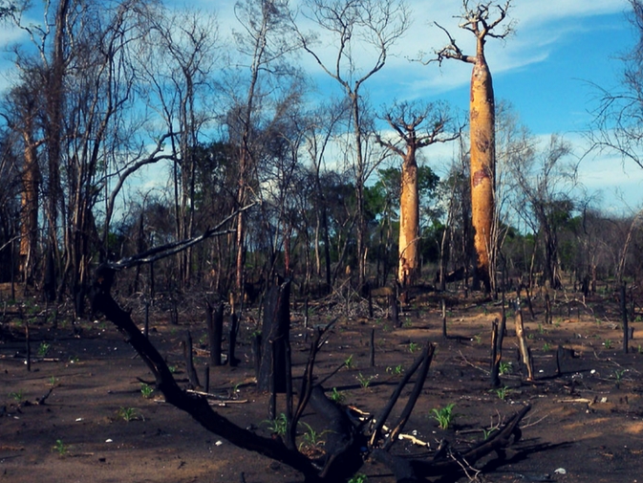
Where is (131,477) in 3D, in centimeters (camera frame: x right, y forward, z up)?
(-124, 584, -155)

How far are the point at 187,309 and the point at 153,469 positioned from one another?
1112cm

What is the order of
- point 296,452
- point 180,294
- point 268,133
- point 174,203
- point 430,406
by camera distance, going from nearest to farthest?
1. point 296,452
2. point 430,406
3. point 180,294
4. point 268,133
5. point 174,203

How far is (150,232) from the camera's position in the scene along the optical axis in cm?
2266

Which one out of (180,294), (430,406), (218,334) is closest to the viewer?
(430,406)

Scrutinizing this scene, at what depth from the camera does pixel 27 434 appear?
7.08m

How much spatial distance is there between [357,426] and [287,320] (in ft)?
8.79

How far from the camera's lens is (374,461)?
5903 mm

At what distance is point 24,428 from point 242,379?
2784mm

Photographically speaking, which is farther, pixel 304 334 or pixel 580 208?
pixel 580 208

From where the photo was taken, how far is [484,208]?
2381cm

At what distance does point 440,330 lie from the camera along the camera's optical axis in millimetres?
14784

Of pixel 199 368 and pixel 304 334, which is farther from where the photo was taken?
pixel 304 334

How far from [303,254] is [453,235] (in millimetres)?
5213

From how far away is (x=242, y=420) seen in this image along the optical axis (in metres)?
7.49

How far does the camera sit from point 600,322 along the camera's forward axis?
15016mm

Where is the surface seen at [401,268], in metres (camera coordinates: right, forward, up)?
(2.39, 25.32, -0.79)

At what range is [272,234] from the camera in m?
21.5

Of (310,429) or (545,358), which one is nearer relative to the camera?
(310,429)

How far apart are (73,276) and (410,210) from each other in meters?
12.6

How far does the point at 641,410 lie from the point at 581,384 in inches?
49.0

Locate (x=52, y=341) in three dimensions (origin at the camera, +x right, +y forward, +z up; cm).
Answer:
(-394, 1314, -147)

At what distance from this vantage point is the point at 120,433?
281 inches
